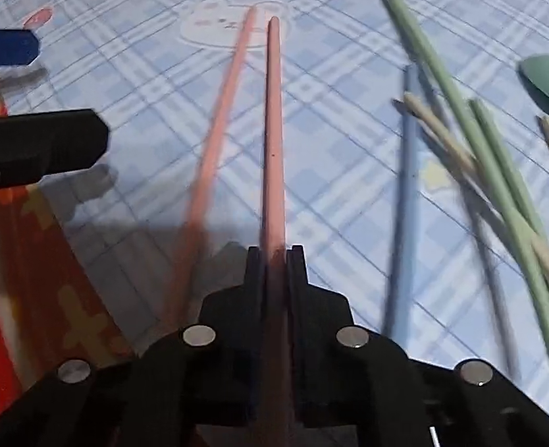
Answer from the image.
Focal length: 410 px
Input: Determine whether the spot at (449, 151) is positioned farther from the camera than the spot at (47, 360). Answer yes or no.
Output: yes
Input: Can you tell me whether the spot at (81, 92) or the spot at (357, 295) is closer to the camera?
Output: spot at (357, 295)
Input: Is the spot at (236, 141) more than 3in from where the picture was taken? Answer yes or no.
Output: yes
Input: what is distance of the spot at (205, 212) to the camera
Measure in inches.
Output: 5.9
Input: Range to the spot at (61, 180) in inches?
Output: 6.3
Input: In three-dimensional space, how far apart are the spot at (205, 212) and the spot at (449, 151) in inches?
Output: 3.9
